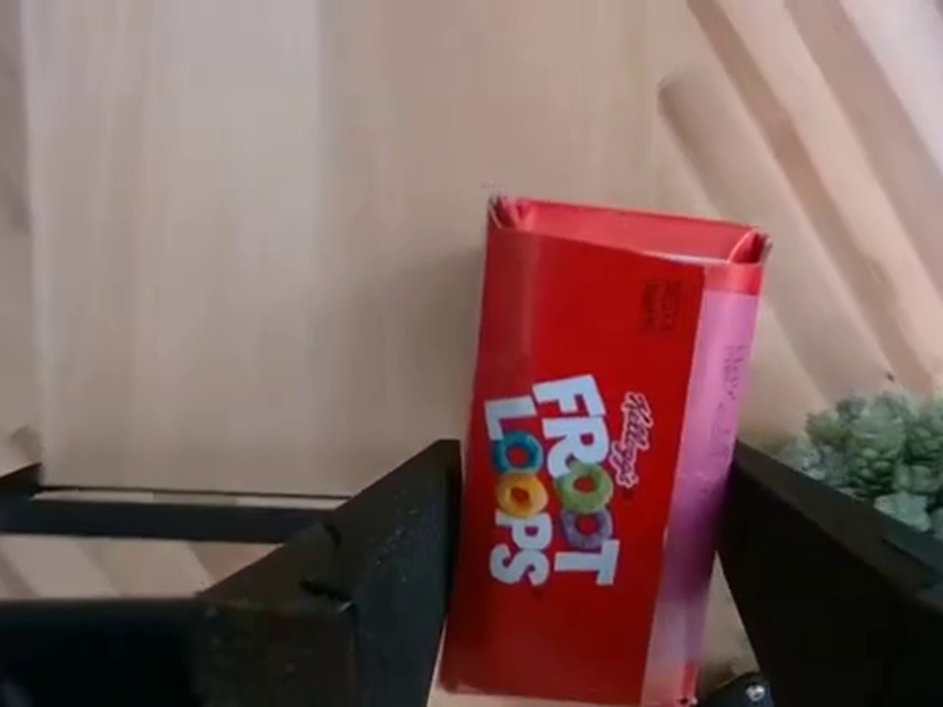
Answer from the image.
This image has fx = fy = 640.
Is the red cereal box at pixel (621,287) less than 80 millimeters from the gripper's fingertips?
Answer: Yes
